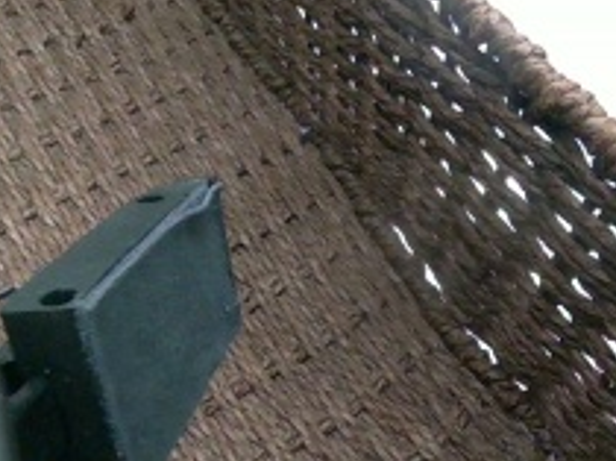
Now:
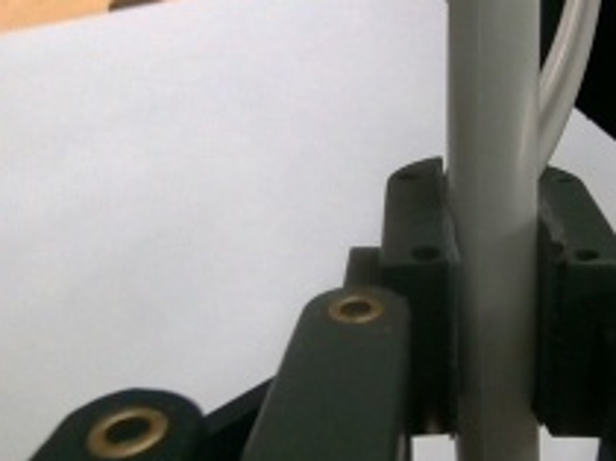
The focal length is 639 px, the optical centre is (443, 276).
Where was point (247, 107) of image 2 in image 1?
out of view
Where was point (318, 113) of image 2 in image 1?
out of view
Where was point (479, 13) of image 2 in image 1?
out of view
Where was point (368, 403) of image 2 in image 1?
on the gripper
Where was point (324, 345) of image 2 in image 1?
on the gripper
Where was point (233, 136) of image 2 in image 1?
out of view
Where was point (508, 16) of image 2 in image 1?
out of view
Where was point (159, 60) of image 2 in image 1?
out of view
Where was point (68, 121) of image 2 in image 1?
out of view
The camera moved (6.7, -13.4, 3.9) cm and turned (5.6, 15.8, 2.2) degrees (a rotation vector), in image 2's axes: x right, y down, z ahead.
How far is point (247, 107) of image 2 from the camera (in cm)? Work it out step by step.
In image 1: out of view, so can't triangulate
Depth ≈ 41.3 cm
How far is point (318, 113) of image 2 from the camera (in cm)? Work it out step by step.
In image 1: out of view, so can't triangulate
Depth ≈ 43.4 cm
